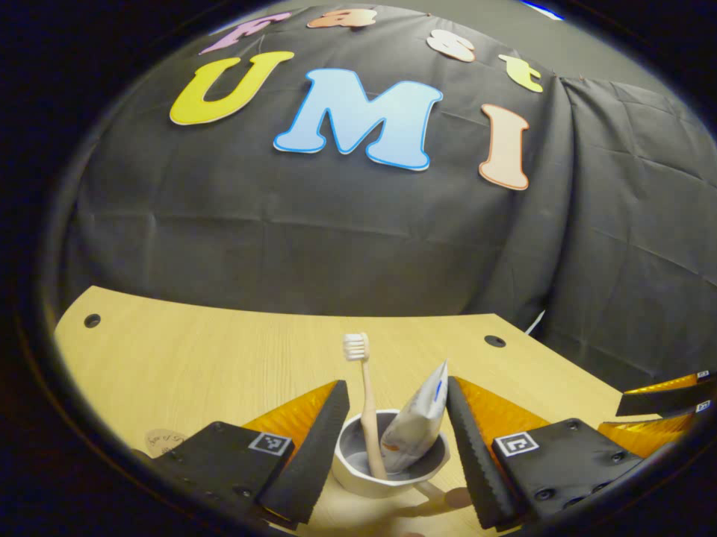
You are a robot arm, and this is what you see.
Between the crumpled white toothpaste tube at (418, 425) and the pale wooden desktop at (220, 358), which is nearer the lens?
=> the crumpled white toothpaste tube
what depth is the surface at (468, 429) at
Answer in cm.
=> around 7 centimeters
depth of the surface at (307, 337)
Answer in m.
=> around 0.44 meters
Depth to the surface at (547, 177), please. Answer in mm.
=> around 615 millimeters
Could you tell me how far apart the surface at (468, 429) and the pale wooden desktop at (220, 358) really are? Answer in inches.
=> around 15 inches
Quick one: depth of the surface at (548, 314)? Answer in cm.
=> around 72 centimeters
